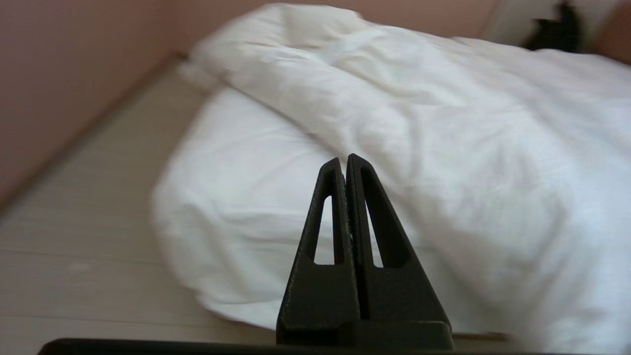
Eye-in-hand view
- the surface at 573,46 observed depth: 2.01 metres
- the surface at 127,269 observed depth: 0.99 metres
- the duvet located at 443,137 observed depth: 0.55 metres
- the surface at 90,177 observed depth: 1.28 metres
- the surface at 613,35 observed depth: 1.87 metres
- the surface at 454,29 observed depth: 2.43 metres
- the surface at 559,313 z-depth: 0.40 metres
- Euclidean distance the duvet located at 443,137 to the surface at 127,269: 0.98 metres
